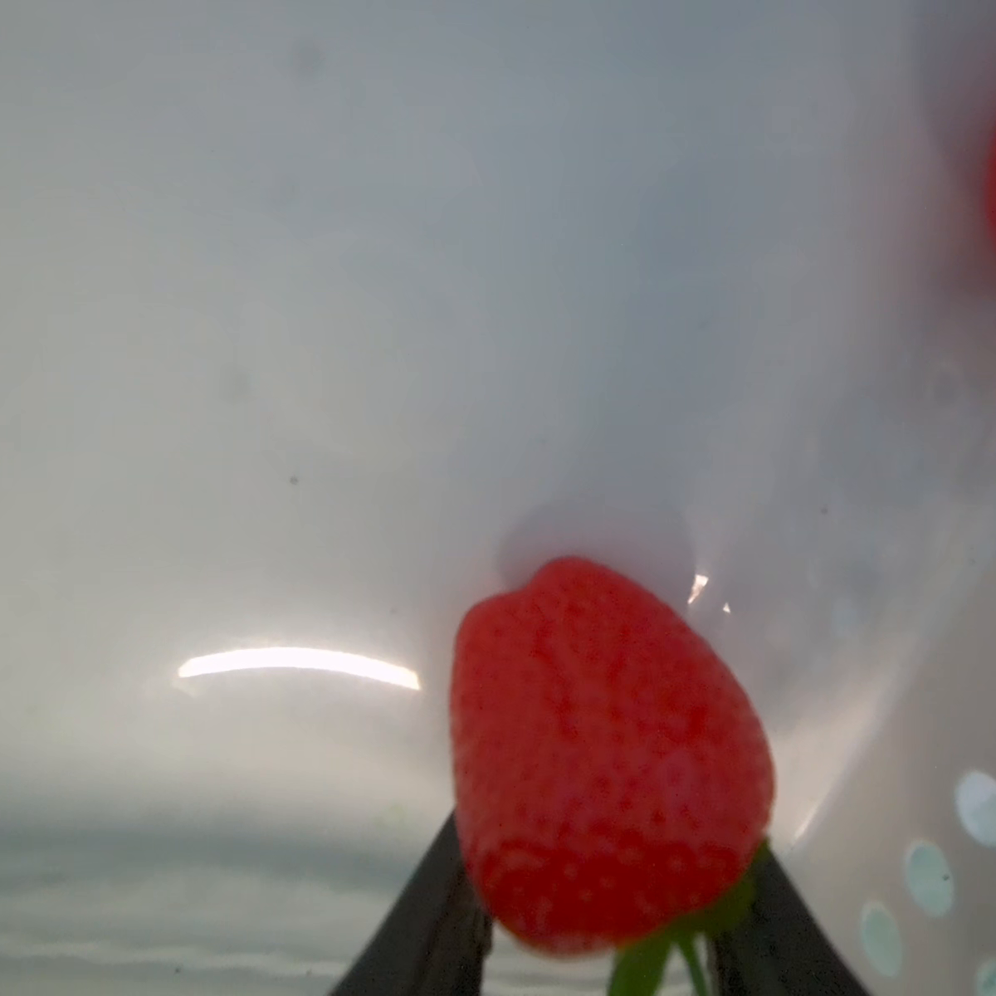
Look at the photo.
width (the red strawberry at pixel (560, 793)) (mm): 38
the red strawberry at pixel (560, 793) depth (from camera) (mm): 60
